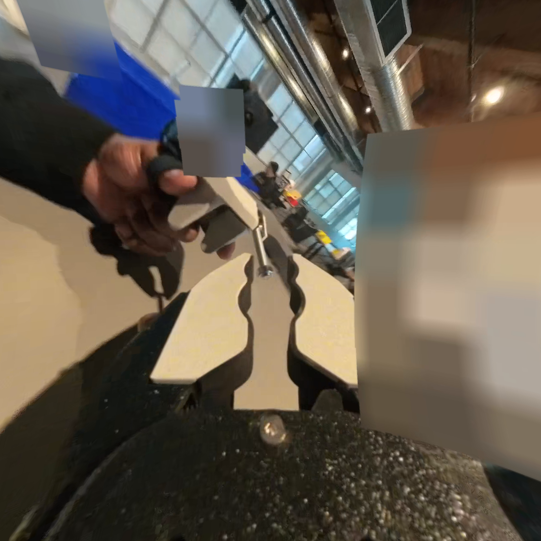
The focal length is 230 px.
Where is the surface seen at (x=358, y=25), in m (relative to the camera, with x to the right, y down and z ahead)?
(0.798, -2.218, 2.057)

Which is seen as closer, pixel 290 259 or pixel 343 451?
pixel 343 451

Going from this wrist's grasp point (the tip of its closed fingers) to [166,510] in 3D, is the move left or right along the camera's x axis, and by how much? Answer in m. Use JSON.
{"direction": "left", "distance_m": 0.017}

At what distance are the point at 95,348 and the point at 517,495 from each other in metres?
0.699

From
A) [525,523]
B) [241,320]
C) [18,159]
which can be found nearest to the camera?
[241,320]

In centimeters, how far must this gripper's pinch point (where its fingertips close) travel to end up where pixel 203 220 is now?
9.9

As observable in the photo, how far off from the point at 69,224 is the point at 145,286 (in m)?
0.085

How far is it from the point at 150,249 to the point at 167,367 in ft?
0.597

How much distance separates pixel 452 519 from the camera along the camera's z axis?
0.124ft

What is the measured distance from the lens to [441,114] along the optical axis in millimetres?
3170

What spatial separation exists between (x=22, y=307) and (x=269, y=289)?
305 mm

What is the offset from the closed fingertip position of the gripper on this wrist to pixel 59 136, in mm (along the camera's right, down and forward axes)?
(-172, -99, 42)

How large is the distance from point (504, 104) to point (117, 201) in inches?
158.44

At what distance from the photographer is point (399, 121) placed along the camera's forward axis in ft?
9.580

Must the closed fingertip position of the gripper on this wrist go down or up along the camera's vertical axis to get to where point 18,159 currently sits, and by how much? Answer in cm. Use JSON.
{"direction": "up", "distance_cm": 7.7}

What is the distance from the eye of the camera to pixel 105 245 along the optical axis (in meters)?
0.216

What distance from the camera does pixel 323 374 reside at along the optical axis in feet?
0.212

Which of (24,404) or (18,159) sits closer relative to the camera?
(24,404)

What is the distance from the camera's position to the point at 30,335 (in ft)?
0.439

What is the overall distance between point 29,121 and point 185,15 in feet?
23.726

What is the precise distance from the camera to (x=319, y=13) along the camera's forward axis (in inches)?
136.83

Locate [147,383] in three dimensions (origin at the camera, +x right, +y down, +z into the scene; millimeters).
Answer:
(-33, 30, 61)

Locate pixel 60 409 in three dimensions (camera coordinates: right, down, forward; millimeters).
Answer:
(-112, 74, 121)

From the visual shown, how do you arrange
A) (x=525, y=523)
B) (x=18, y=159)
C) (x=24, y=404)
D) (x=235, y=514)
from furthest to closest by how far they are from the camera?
(x=525, y=523) → (x=18, y=159) → (x=24, y=404) → (x=235, y=514)

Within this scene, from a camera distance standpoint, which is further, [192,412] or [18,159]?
[18,159]

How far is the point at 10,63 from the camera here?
170 millimetres

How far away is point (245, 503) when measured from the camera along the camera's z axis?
0.039 metres
